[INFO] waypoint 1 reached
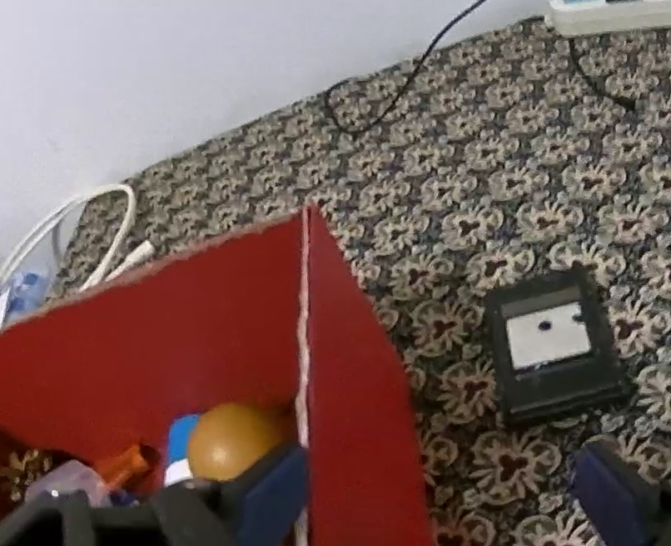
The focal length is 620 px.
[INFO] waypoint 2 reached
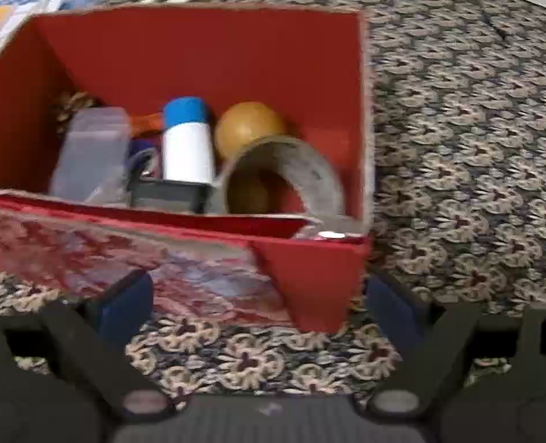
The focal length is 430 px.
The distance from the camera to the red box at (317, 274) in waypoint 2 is 20.2 centimeters.
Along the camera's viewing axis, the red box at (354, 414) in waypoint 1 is 22.1 centimeters out.
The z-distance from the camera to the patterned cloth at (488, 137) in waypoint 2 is 36.7 centimeters.
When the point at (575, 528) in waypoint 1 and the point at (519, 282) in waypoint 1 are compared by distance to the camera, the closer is the point at (575, 528) in waypoint 1.
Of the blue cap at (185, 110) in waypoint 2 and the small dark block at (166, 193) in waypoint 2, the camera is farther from the blue cap.
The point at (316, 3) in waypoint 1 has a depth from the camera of 58.7 centimeters.
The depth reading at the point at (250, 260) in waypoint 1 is 27.6 centimeters.
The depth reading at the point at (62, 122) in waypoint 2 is 35.8 centimeters.
